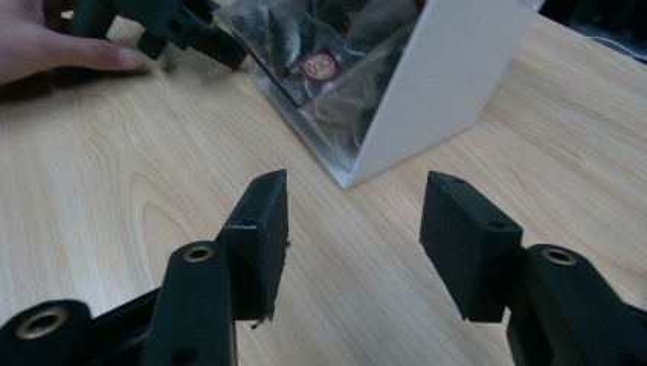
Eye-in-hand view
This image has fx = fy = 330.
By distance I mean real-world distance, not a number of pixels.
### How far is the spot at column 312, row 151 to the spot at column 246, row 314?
About 16.9 cm apart.

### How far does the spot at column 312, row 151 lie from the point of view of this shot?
I'd say 23.9 cm.

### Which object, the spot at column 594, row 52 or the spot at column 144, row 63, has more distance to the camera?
the spot at column 594, row 52

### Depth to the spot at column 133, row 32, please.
About 32.0 cm.

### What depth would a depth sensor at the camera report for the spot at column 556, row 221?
Maybe 21.4 cm.

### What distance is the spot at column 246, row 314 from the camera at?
About 8.0 cm from the camera.

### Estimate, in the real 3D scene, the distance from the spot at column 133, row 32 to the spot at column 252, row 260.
Around 33.9 cm, point to point.

